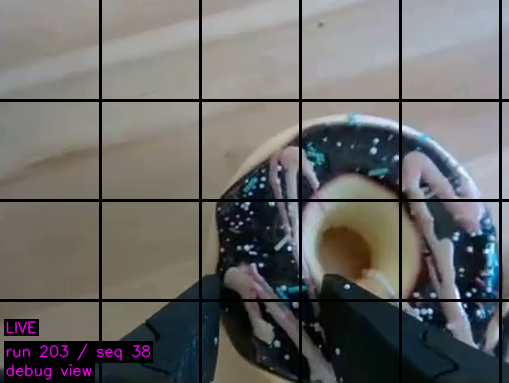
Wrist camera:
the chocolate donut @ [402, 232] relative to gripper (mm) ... right: 40, up: 16, forward: 5
